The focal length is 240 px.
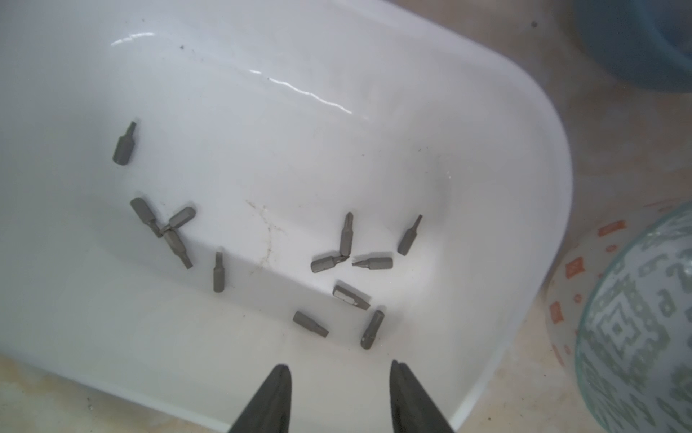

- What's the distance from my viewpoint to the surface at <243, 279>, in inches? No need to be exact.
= 6
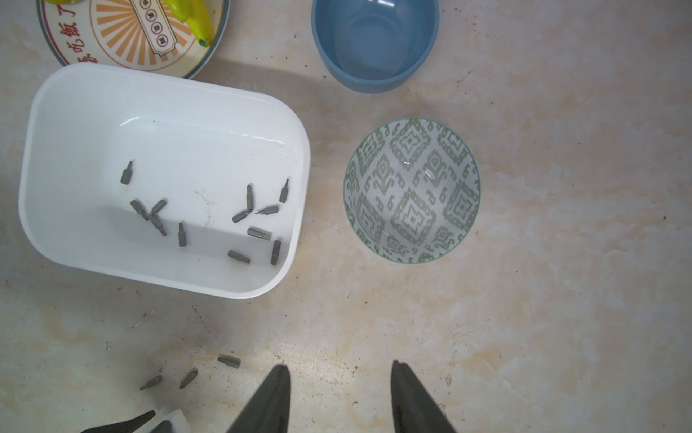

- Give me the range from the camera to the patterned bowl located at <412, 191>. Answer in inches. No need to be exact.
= 10
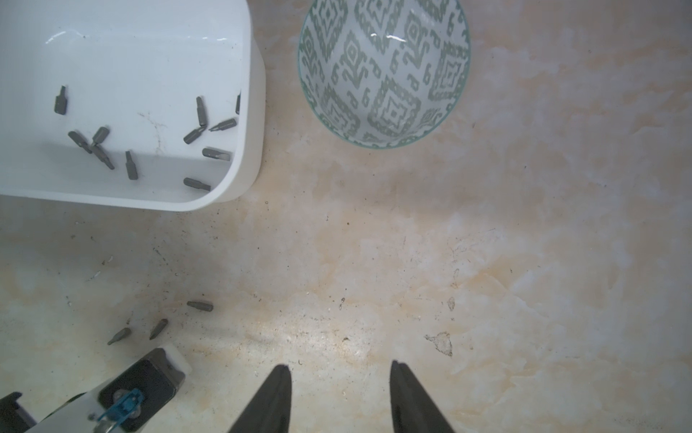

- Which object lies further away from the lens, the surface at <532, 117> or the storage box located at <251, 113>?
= surface at <532, 117>
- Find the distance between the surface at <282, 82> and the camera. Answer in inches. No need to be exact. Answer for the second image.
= 11
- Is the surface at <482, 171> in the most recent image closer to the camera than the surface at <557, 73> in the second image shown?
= Yes.
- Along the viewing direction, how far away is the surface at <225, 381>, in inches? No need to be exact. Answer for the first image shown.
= 5
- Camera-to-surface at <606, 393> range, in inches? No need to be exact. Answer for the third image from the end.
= 4
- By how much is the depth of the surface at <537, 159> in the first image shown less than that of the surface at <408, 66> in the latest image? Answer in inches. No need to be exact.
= 5
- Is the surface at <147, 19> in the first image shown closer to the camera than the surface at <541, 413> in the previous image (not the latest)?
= Yes.
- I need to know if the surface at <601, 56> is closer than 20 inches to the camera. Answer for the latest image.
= Yes.
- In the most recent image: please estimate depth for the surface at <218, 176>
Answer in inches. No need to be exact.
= 9
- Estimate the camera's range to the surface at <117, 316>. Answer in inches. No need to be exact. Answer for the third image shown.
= 10
